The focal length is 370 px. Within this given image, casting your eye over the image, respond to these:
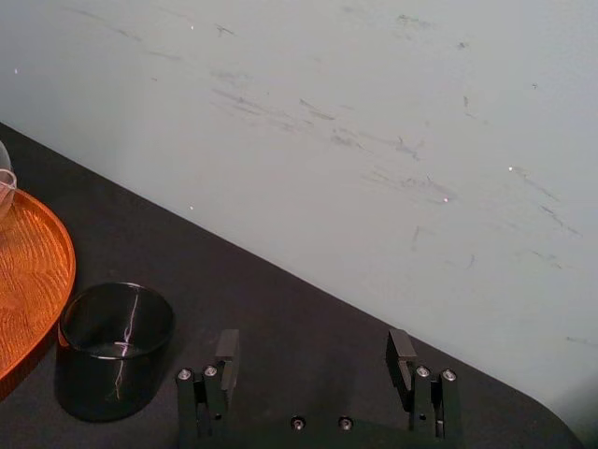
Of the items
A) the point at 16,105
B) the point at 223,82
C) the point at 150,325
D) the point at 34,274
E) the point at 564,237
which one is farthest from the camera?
the point at 16,105

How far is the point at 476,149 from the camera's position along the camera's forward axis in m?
0.334

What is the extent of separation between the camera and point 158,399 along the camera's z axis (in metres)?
0.249

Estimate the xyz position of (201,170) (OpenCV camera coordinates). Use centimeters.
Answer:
(-11.7, -7.0, 43.3)

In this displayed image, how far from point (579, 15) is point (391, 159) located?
0.176 metres

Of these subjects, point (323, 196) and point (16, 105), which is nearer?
point (323, 196)

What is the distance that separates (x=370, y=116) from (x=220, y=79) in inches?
6.39

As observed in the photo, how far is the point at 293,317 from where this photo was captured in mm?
372

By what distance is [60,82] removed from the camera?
45.3 cm

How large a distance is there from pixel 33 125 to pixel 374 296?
500 mm

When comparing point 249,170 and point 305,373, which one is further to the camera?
point 249,170

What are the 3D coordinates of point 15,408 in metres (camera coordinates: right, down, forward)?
(-0.168, 0.105, 0.215)

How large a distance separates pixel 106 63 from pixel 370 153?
0.321 meters

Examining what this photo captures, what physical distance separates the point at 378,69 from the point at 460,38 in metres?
0.070

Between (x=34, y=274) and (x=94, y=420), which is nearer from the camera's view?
(x=94, y=420)

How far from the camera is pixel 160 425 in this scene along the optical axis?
0.235m

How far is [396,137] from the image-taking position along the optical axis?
1.157ft

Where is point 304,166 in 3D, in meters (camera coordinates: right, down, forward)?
(0.003, -0.067, 0.392)

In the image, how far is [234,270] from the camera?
0.404 m

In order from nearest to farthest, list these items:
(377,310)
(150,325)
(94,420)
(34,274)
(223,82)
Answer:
(94,420) → (150,325) → (34,274) → (223,82) → (377,310)

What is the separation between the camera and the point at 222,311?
34.5 cm

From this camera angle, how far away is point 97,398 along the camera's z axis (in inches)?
8.41

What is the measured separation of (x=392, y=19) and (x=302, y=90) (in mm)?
102
